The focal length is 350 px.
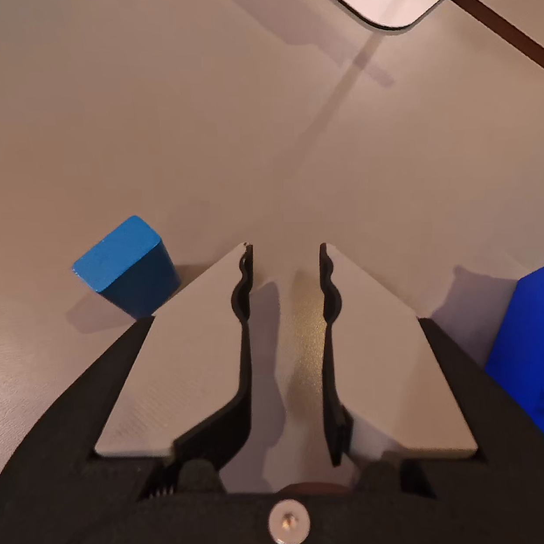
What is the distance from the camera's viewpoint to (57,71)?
21.9 cm

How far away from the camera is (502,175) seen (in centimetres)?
23.4

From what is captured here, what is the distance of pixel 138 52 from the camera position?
9.08 inches

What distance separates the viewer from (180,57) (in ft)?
0.765

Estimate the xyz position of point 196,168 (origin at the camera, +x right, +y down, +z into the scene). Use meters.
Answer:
(-0.043, -0.061, 0.210)

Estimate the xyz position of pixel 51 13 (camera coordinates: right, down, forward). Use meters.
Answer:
(-0.137, -0.162, 0.232)

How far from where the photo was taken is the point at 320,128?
0.752 feet

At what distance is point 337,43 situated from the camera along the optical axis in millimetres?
253

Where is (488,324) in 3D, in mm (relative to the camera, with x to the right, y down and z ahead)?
(128, 31, 200)

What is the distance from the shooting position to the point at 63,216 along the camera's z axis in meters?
0.192

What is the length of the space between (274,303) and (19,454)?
5.34 inches

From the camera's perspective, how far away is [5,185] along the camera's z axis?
7.64 inches

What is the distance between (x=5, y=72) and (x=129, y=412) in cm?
23.9

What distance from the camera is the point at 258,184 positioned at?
0.695ft

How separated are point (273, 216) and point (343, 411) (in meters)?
0.151
